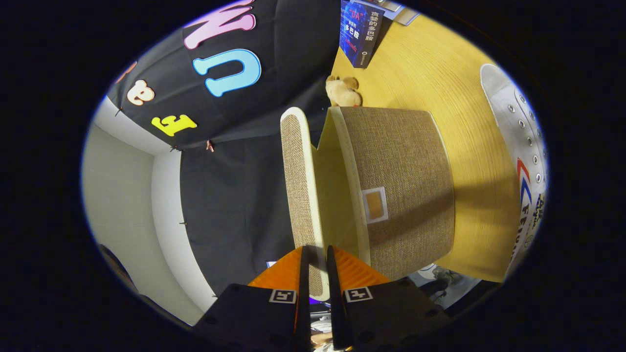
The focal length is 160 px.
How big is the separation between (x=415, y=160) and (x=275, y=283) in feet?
0.676

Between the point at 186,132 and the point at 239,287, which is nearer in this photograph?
the point at 239,287

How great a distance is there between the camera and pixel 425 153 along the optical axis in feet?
0.586

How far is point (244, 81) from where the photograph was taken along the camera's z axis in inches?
23.52

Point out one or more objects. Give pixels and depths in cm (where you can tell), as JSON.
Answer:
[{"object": "white shoe", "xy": [525, 162]}, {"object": "wooden counter", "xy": [440, 63]}, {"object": "blue book", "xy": [359, 32]}, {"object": "storage box", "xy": [406, 190], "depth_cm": 16.7}, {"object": "small plush toy", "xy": [344, 91], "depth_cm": 43.8}, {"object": "lid", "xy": [300, 186]}]

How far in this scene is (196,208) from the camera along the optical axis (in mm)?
1012

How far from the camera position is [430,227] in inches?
6.58

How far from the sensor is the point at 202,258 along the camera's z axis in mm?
928

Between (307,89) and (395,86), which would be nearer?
(395,86)

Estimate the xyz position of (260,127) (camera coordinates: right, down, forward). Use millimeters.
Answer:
(-436, -487, 1122)

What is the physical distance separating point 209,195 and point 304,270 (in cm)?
126.3

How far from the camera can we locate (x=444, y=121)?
6.79 inches

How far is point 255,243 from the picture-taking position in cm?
100.4

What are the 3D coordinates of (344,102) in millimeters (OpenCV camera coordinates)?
(84, -290, 444)

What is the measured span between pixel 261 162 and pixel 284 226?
0.556m

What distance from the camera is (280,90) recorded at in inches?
29.89

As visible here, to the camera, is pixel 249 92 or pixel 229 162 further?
pixel 229 162

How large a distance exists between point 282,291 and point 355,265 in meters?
0.060
